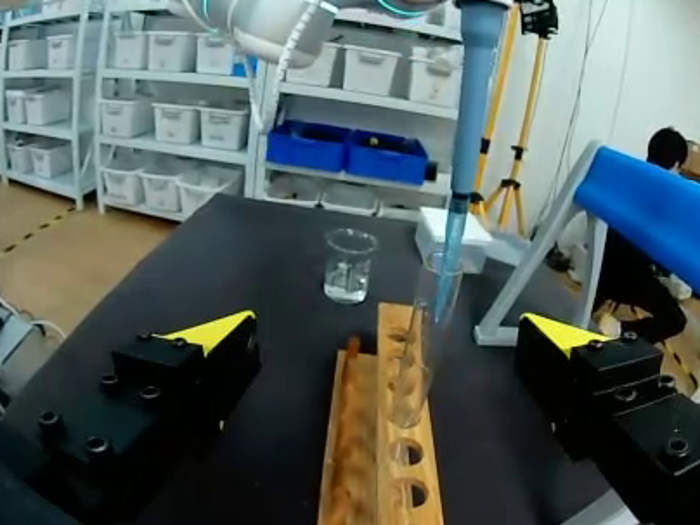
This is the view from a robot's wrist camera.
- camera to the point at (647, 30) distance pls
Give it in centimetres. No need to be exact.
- Around 170 cm.
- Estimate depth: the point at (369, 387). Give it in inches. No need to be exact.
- I'd estimate 14 in.
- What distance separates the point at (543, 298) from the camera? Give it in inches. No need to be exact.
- The point at (543, 298) sits about 21 in away.
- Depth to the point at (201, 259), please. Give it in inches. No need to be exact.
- Approximately 21 in.
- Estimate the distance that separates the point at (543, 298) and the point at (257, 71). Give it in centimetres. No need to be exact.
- It's about 163 cm.
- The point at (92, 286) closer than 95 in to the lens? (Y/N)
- Y
